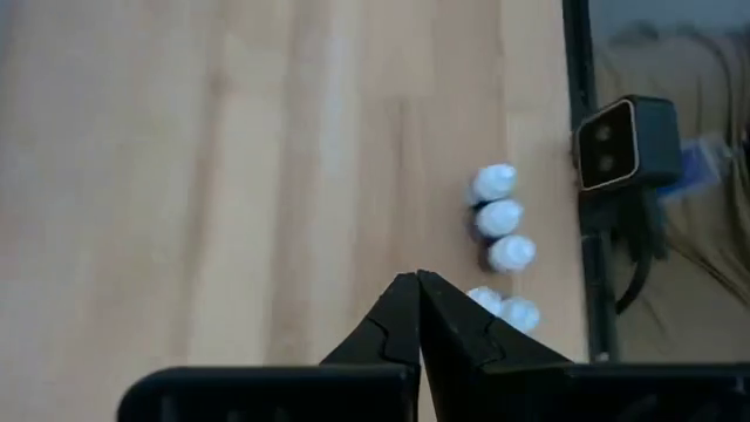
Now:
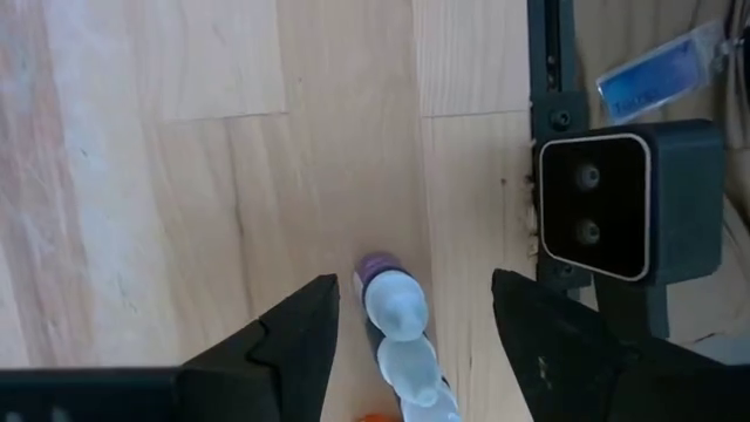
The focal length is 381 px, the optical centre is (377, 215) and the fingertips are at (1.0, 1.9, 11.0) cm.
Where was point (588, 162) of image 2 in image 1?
[604, 124]
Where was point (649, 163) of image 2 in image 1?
[633, 111]
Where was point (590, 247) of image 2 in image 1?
[606, 172]
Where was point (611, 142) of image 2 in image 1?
[615, 108]
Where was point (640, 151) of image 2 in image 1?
[628, 108]
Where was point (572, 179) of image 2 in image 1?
[596, 136]
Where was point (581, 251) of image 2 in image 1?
[602, 177]
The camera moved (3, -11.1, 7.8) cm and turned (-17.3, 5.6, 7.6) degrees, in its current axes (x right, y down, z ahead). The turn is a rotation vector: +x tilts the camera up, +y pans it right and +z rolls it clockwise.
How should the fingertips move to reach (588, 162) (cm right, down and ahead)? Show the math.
Match in image 1: (604, 124)
Lens distortion: small
With the camera's turn undone = (604, 124) rotated by (17.3, -5.6, -7.6) degrees = (560, -33)
Disparity in y = -33 − 162 = -195 px
Pixels from centre = -33 − 215 = -248 px
Depth = (focal length × move down − pixels from centre × move ahead) / disparity = (381 × (-11.1) − (-248) × 7.8) / (-195) = (-4229.1 − (-1934.4)) / (-195) = -2294.7 / (-195) = 11.8 cm
Right of the camera = (x − centre x) × depth / focal length = (588 − 377) × 11.8 / 381 = 6.5 cm
Down from the camera = (y − centre y) × depth / focal length = (162 − 215) × 11.8 / 381 = -1.6 cm
Offset = (right, down, depth) − fingertips = (6.5, -1.6, 11.8) − (1.0, 1.9, 11.0) = (5.5, -3.5, 0.8) cm
Is that point where the fingertips would close? no
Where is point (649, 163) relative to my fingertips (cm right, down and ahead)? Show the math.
Match in image 1: (633, 111)
Lens distortion: small
With the camera's turn undone = (633, 111) rotated by (17.3, -5.6, -7.6) degrees = (591, -53)
Disparity in y = -53 − 163 = -216 px
Pixels from centre = -53 − 215 = -268 px
Depth = (focal length × move down − pixels from centre × move ahead) / disparity = (381 × (-11.1) − (-268) × 7.8) / (-216) = (-4229.1 − (-2090.4)) / (-216) = -2138.7 / (-216) = 9.9 cm
Right of the camera = (x − centre x) × depth / focal length = (649 − 377) × 9.9 / 381 = 7.1 cm
Down from the camera = (y − centre y) × depth / focal length = (163 − 215) × 9.9 / 381 = -1.4 cm
Offset = (right, down, depth) − fingertips = (7.1, -1.4, 9.9) − (1.0, 1.9, 11.0) = (6.1, -3.3, -1.1) cm
Is that point where the fingertips would close? no
